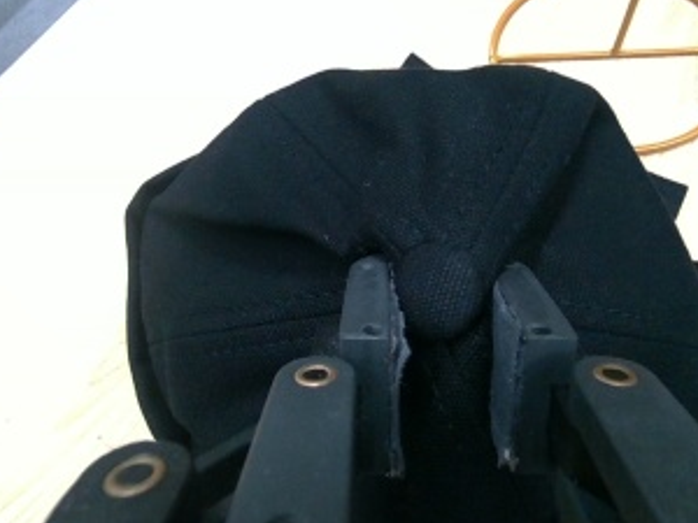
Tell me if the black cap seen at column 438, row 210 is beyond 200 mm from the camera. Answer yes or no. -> no
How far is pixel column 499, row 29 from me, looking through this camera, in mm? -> about 345 mm
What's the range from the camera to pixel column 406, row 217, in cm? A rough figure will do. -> about 11 cm
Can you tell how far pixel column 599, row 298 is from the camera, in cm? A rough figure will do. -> about 11 cm
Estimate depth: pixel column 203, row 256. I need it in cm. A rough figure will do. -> about 14 cm
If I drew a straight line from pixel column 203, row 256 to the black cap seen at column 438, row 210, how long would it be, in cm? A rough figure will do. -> about 7 cm
